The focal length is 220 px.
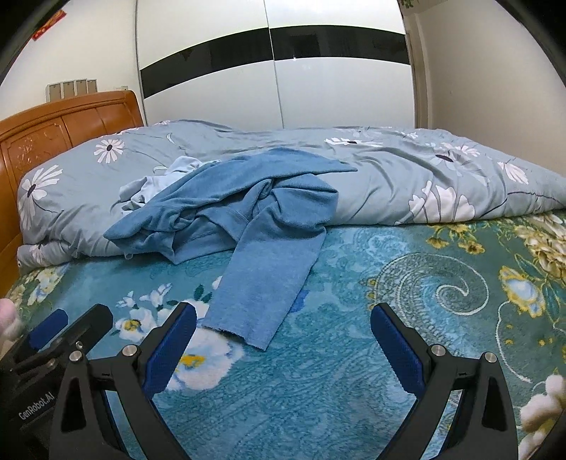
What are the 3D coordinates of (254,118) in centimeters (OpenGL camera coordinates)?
(-19.0, 88.0, -134.1)

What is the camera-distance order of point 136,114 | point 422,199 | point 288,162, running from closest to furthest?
point 422,199
point 288,162
point 136,114

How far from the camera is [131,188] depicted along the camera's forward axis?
0.37 metres

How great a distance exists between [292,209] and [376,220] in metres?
0.11

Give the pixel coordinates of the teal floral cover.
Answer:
(389, 301)

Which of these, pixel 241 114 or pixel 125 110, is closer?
pixel 125 110

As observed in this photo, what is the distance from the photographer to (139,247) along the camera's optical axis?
0.27 meters

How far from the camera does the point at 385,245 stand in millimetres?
239

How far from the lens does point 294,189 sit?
27.9 cm

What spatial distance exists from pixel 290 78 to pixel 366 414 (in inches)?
64.73

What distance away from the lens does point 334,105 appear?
4.157 feet

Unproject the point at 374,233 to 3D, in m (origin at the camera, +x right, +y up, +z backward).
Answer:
(0.120, 0.014, -0.262)

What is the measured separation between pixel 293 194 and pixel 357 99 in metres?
1.44

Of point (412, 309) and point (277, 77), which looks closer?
point (412, 309)

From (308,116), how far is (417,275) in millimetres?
1461

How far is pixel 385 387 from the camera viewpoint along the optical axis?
113 mm

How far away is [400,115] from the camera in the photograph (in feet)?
4.08

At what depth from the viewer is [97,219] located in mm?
318
